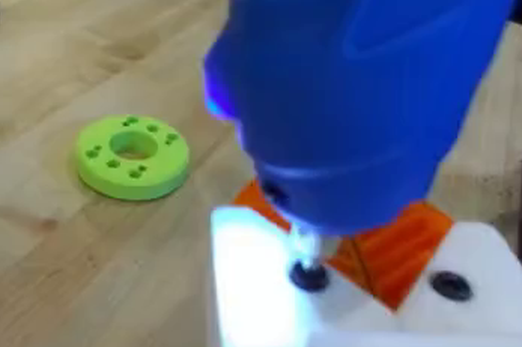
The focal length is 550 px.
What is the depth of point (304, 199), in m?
0.126
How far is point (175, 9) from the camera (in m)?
0.700
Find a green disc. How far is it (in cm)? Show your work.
Location: (130, 147)
Edges: (75, 158), (188, 158)
Span in the image = 188 − 75 = 113 px
Physical span ≈ 8.5 cm
Depth = focal length × physical span / span in the image = 550 × 8.5 / 113 = 41.4 cm
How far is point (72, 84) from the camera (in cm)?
52.1
